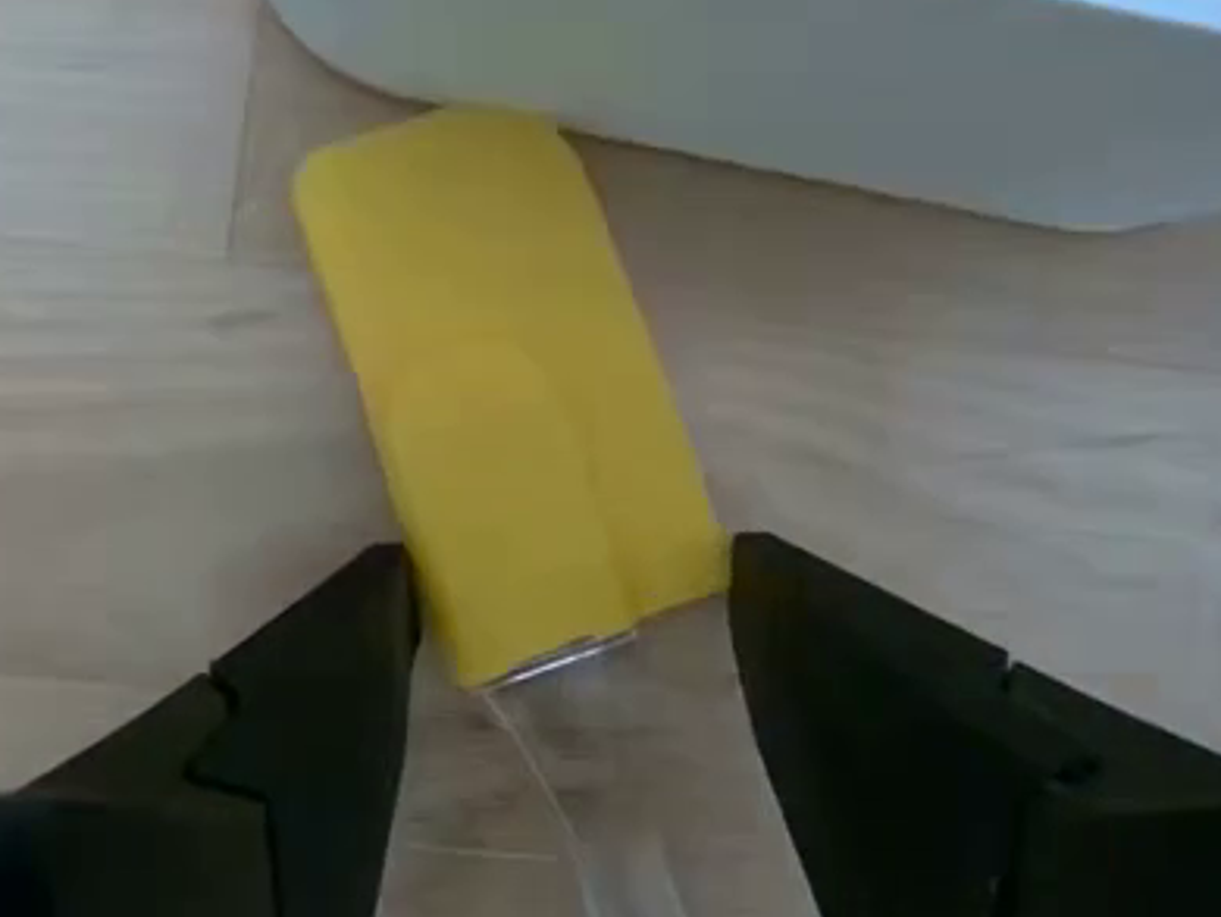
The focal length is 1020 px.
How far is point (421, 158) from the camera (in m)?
0.112
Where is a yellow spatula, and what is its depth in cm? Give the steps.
Pixel: (505, 474)
Edges: (411, 121), (599, 639)
Size in the image = √((599 - 411)² + (639 - 121)²) = 551 px
Physical size ≈ 5.9 cm
Distance = focal length · physical size / size in the image = 1020 · 5.9 / 551 = 10.9 cm
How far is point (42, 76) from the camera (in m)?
0.118
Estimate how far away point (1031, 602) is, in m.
0.113
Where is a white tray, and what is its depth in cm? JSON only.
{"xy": [831, 10], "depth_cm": 7.4}
